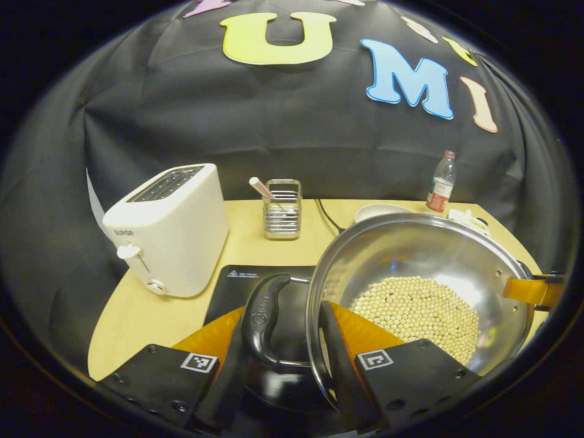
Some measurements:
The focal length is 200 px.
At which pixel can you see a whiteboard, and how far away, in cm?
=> not in this picture
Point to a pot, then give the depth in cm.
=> (417, 269), 23 cm
